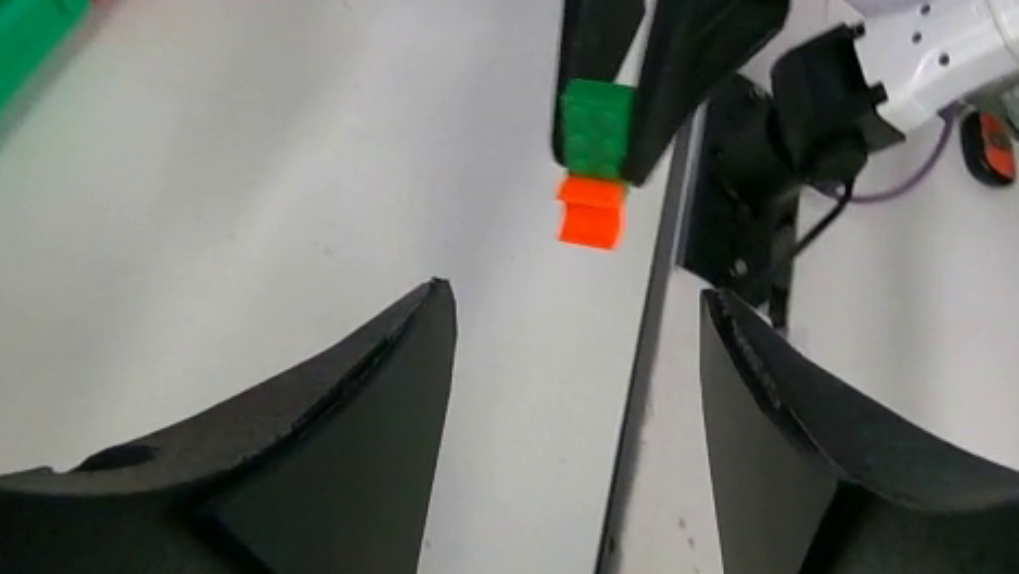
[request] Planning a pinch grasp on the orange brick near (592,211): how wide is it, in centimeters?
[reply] Approx. 1.7 cm.
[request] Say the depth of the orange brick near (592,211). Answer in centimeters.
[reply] Approx. 22.1 cm.
